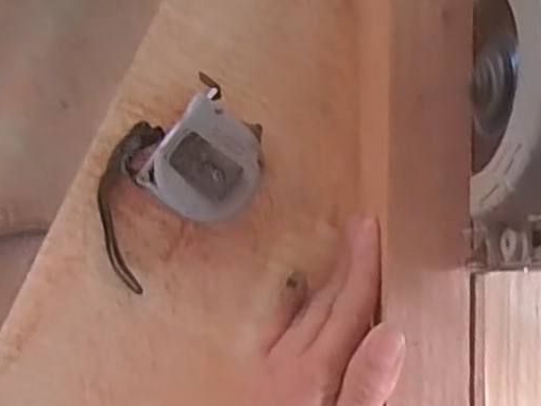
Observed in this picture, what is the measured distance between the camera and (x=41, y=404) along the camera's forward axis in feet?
1.284

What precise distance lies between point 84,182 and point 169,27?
0.331ft

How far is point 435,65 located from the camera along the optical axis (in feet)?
1.140

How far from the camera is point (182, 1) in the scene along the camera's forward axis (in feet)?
1.336

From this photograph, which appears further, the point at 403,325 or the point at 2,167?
the point at 2,167

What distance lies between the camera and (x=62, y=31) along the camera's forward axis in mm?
1096

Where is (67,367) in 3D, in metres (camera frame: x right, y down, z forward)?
(-0.112, 0.091, 0.393)

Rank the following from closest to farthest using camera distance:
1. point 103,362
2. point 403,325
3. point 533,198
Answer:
point 533,198 → point 403,325 → point 103,362

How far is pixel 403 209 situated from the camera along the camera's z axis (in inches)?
13.52

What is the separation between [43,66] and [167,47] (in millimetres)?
763

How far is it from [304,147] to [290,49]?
0.192 ft

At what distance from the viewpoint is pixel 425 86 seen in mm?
346

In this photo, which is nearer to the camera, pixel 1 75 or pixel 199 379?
pixel 199 379

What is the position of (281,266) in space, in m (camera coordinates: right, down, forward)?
(0.006, 0.037, 0.406)

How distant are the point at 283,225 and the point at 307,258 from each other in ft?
0.078

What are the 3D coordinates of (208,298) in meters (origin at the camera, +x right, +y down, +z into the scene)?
(-0.035, 0.054, 0.402)

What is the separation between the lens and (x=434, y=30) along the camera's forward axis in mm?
349

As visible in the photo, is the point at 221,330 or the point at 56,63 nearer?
the point at 221,330

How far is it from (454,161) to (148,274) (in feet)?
0.587

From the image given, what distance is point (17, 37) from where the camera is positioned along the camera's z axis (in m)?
1.091

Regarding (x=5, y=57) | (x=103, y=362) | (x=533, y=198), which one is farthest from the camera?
(x=5, y=57)

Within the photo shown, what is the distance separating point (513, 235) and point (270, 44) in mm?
187

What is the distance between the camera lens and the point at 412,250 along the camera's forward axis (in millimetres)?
343
